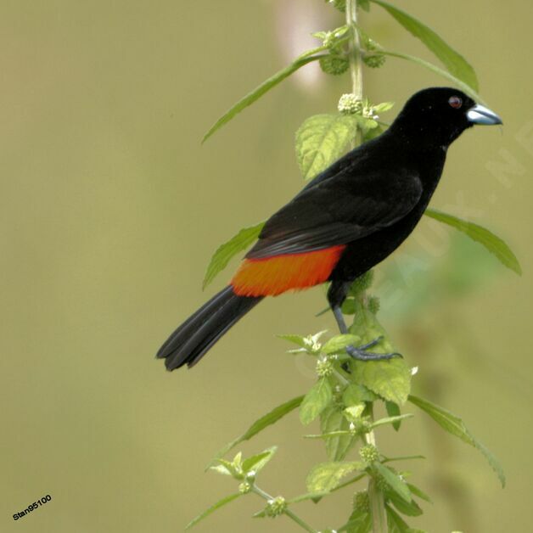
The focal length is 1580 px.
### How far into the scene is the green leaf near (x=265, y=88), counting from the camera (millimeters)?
Maybe 528mm.

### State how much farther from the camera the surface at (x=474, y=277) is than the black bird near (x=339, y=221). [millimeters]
202mm behind.

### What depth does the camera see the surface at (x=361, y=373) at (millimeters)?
Looks like 551mm.

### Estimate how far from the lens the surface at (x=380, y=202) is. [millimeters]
Estimated at 650mm.

